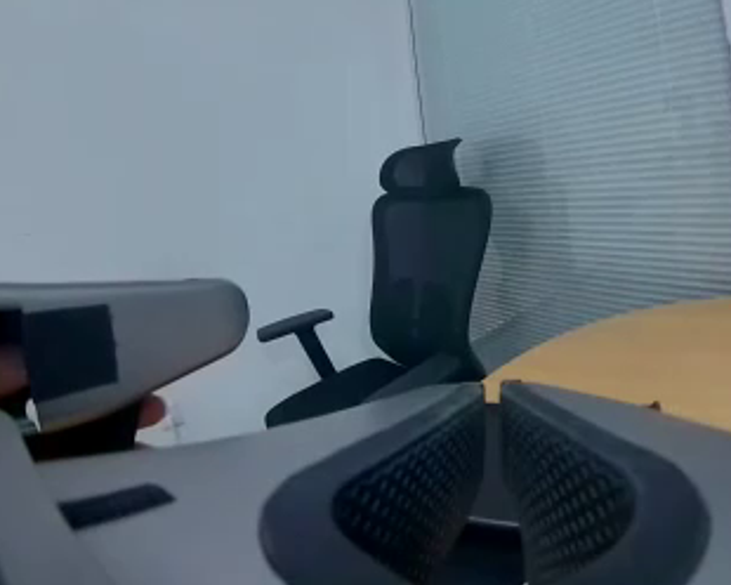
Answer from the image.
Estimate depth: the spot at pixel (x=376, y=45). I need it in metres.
1.23 metres
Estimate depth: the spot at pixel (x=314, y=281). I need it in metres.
1.42 metres
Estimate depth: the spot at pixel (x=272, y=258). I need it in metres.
1.36 metres
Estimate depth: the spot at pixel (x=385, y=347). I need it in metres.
1.29 metres
